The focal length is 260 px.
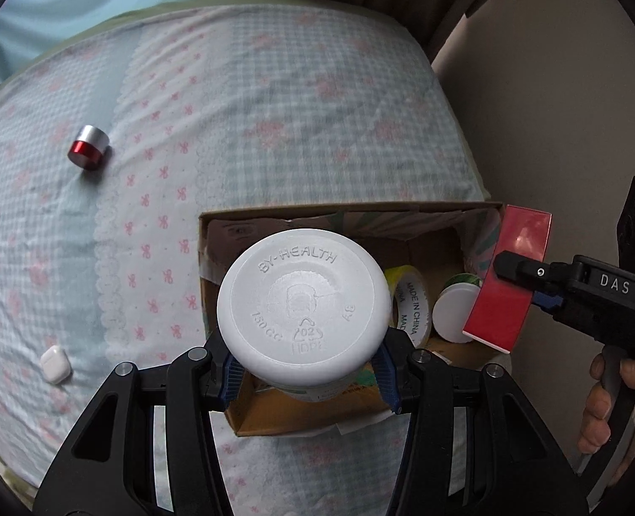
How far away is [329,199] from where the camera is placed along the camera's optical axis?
312 millimetres

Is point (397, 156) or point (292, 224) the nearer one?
point (292, 224)

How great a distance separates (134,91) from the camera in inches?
10.37

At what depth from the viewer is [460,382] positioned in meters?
0.072

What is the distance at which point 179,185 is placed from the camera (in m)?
0.270

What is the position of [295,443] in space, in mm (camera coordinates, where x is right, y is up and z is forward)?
(-25, -229, 257)

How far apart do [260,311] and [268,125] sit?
0.301 m

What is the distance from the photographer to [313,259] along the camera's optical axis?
89 mm

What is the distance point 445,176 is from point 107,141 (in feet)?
1.682

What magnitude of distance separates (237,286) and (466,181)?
42.8cm

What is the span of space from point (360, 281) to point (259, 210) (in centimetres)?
12.5

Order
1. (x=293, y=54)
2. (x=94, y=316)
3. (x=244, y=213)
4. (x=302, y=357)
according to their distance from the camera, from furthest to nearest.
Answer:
1. (x=293, y=54)
2. (x=94, y=316)
3. (x=244, y=213)
4. (x=302, y=357)

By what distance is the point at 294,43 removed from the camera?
0.342 metres

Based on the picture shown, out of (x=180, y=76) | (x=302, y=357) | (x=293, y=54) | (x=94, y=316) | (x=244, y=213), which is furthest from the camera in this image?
(x=293, y=54)

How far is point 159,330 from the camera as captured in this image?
0.244m

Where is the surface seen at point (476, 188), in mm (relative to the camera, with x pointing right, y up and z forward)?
(281, 116, 380)

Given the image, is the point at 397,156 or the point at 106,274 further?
the point at 397,156

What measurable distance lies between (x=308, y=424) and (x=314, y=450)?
13.9cm

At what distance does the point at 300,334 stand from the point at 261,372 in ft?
0.057

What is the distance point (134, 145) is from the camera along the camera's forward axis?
0.259 meters

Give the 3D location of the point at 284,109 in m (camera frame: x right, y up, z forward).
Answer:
(-0.045, 0.207, 0.316)

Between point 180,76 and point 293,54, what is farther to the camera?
point 293,54

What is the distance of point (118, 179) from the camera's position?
24.9cm
